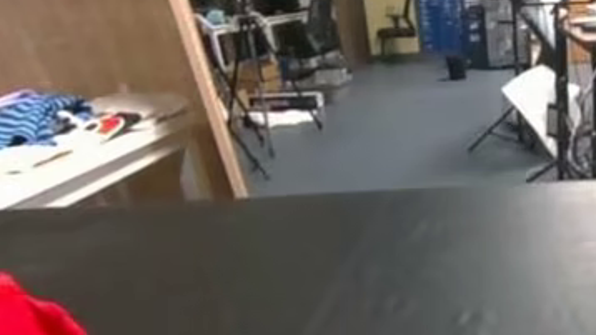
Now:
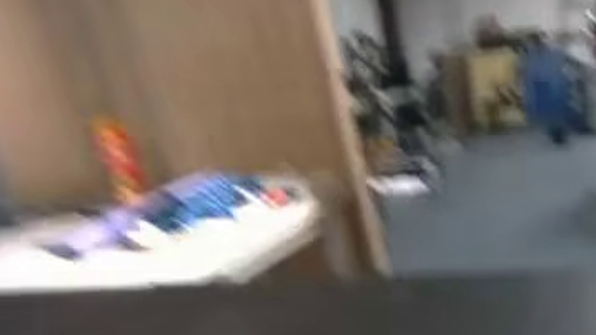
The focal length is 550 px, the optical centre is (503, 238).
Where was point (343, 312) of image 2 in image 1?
[162, 239]
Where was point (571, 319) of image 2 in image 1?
[394, 238]
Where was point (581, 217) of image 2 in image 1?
[473, 152]
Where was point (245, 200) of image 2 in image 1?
[70, 125]
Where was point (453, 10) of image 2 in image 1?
out of view
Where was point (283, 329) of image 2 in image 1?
[91, 257]
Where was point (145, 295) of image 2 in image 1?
out of view
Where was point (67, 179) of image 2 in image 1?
out of view
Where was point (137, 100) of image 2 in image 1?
out of view
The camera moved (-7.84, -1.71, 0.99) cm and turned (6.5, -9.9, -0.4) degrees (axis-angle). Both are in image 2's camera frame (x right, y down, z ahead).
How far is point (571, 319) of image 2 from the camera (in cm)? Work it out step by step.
In image 1: (394, 238)
Lens distortion: small
Corrected for the turn = (394, 238) rotated by (-6.5, 9.9, 0.4) degrees = (490, 300)
Shift in x = 490 - 571 = -81 px
Pixels from centre = 490 - 503 = -13 px
Depth = (focal length * move right - pixels from centre * move ahead) / shift = (550 * (-7.84) - (-13) * 0.99) / (-81) = (-4312 - (-12.87)) / (-81) = -4299.13 / (-81) = 53.1 cm
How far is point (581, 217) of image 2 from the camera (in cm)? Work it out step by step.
In image 1: (473, 152)
Lens distortion: small
Corrected for the turn = (473, 152) rotated by (-6.5, 9.9, 0.4) degrees = (569, 215)
Shift in x = 569 - 581 = -12 px
Pixels from centre = 569 - 503 = 66 px
Depth = (focal length * move right - pixels from centre * move ahead) / shift = (550 * (-7.84) - 66 * 0.99) / (-12) = (-4312 - 65.34) / (-12) = -4377.34 / (-12) = 364.8 cm
